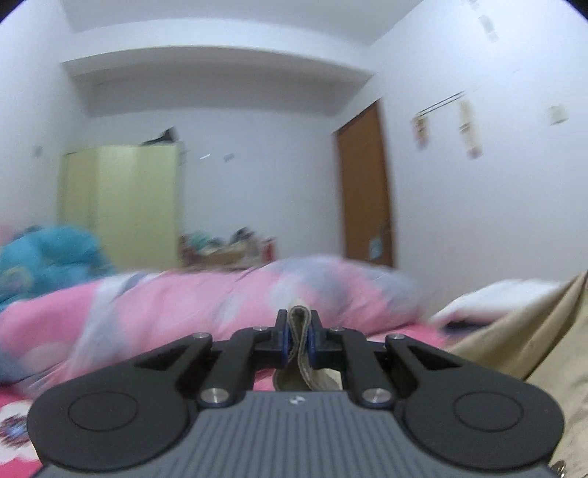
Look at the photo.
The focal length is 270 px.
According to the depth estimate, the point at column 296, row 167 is two hundred seventy-four centimetres from the camera.
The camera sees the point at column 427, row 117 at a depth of one hundred fifty-six centimetres.
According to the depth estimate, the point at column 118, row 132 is two hundred eleven centimetres from the camera.
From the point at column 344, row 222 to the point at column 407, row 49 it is one hundred eighty-three centimetres.
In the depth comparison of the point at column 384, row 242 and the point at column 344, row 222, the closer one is the point at column 384, row 242.
